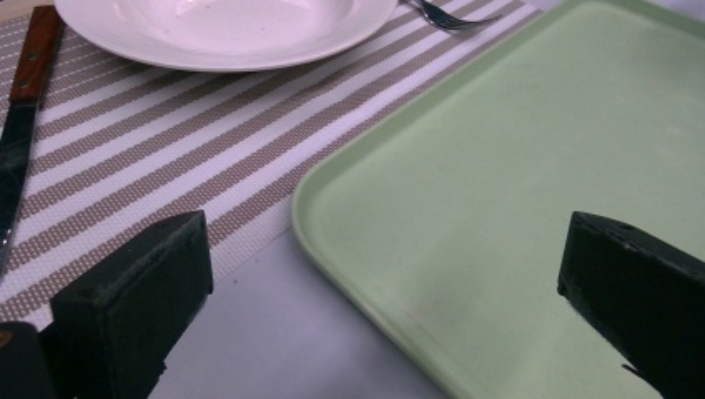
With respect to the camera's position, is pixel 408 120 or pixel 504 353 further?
pixel 408 120

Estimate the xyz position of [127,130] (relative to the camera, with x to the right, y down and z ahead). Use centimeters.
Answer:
(-12.2, -3.8, 19.4)

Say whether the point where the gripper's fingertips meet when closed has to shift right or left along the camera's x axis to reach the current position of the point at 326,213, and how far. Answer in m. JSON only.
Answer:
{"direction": "left", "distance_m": 0.022}

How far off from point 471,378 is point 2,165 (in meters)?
0.229

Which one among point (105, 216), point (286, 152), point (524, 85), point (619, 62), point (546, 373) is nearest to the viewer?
point (546, 373)

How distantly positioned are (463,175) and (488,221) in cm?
3.0

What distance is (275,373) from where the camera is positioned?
0.430 ft

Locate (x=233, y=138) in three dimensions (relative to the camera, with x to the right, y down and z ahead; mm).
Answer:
(-65, -33, 197)

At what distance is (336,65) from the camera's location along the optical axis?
24.4cm

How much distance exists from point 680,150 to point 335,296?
22.9 centimetres

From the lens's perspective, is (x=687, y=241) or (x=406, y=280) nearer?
(x=406, y=280)

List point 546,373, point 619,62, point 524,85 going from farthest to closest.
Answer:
point 619,62
point 524,85
point 546,373

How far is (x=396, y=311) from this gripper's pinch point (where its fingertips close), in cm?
5.0

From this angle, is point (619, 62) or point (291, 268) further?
point (619, 62)

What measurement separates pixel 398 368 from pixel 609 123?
205 mm

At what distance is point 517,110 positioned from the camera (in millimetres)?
227

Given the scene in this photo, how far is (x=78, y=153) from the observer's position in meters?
0.182

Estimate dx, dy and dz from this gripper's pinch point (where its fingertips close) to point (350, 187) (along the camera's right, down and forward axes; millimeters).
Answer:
(-11, -14, 68)

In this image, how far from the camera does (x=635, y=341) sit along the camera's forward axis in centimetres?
7.1

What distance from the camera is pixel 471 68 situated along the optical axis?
237 millimetres

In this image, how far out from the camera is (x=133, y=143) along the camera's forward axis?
7.44 inches

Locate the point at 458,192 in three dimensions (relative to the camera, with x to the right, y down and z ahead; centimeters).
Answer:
(5.4, -0.4, 18.5)

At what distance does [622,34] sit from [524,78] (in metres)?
0.131

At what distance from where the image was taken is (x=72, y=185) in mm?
171

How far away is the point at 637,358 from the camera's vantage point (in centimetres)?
7.1

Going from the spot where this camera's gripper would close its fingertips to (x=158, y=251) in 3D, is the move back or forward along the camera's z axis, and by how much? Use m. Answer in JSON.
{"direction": "back", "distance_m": 0.047}

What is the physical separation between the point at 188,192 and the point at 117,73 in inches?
4.31
